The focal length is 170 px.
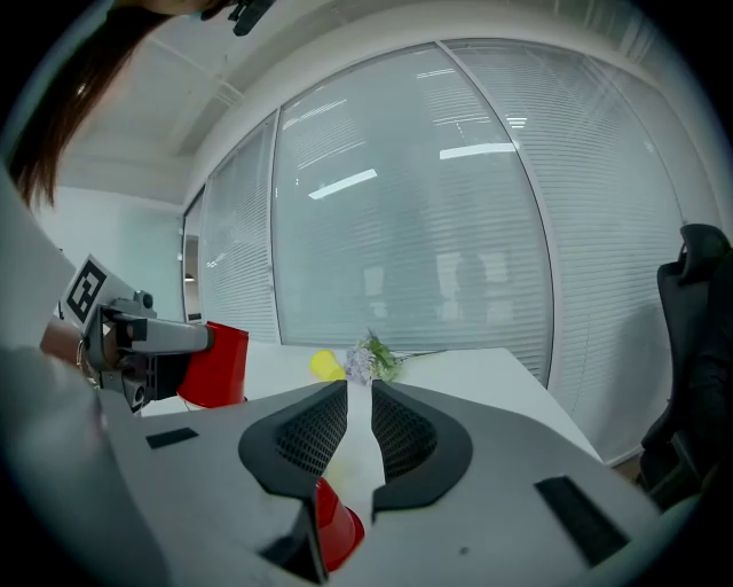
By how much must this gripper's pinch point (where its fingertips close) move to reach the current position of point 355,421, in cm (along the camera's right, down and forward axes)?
(-0.7, 15.6, 14.1)

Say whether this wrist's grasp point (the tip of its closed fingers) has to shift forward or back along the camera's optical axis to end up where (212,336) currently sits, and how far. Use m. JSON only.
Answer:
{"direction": "forward", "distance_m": 0.024}

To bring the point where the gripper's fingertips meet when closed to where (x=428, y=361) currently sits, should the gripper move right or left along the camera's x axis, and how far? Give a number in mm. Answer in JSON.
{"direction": "right", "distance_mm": 184}

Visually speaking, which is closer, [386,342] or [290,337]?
[386,342]

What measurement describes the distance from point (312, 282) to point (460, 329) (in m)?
0.580

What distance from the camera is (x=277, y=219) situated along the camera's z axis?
77.2 cm

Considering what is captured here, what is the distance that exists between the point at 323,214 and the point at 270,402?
71.4cm

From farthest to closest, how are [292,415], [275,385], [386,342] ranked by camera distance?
1. [386,342]
2. [275,385]
3. [292,415]

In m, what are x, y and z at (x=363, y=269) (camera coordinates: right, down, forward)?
(-0.002, -0.086, 0.608)

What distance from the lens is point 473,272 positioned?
471 mm

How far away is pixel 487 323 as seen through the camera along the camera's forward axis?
1.512 ft

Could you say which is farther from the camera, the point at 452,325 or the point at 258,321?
the point at 258,321

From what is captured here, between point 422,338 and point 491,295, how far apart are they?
0.845 feet

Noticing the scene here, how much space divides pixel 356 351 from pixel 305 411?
1.077ft

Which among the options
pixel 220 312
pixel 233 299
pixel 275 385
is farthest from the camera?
pixel 220 312

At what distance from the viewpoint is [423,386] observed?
1.063ft

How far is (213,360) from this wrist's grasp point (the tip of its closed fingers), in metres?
0.139

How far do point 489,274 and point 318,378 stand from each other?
1.858ft

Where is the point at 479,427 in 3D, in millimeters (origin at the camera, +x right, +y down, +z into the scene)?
(44, 51, 49)

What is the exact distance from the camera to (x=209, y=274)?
1132 mm

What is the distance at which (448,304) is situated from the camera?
50.5 centimetres

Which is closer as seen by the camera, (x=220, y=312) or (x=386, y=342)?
(x=386, y=342)

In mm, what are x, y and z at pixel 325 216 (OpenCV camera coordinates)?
(-156, -317, 660)

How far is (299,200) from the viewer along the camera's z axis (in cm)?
71.2

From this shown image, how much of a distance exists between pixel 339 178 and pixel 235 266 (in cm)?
83.7

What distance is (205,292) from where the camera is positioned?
1173 mm

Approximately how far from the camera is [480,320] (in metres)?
0.469
